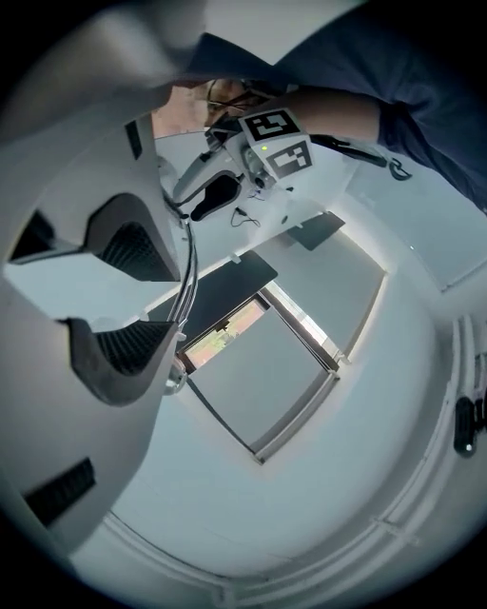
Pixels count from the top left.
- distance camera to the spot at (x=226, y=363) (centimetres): 83
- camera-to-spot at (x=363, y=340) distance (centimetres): 90
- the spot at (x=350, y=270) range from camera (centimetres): 120
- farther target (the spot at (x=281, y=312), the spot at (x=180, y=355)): spot at (x=281, y=312)
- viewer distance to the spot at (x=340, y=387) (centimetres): 73
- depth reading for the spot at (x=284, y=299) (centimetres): 105
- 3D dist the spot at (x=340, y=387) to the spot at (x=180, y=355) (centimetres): 106
